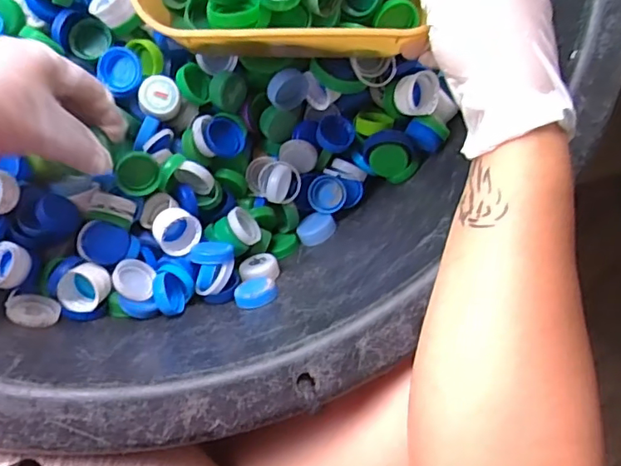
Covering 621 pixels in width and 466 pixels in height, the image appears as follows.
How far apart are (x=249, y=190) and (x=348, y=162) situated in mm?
86

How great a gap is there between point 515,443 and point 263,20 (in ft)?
0.912

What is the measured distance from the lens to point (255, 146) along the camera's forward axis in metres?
0.458

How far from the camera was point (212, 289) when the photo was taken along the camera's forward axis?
396mm

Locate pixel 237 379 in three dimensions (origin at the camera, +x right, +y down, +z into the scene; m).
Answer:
(-0.039, 0.078, 0.292)

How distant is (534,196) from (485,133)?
41 millimetres

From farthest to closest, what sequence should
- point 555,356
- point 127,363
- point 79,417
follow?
1. point 127,363
2. point 79,417
3. point 555,356

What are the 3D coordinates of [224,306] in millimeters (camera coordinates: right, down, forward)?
(-63, 54, 403)

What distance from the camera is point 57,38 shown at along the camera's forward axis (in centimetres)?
39.7

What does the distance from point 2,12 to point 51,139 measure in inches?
5.08

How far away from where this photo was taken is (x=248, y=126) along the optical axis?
436mm

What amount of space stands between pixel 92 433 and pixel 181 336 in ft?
0.303

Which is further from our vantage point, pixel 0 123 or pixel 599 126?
pixel 599 126

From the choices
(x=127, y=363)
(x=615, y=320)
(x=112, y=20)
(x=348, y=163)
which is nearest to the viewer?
(x=127, y=363)

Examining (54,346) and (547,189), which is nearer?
(547,189)

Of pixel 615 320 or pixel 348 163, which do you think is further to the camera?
pixel 615 320

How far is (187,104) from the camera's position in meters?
0.419

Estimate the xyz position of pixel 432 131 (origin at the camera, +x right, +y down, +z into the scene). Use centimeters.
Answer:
(9.6, -8.0, 42.3)

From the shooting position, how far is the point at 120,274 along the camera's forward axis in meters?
0.387

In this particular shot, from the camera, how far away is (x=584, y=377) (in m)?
0.253

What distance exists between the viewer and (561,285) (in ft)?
0.852

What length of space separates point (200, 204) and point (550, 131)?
0.256 metres

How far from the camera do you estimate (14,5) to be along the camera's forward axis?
0.388 meters
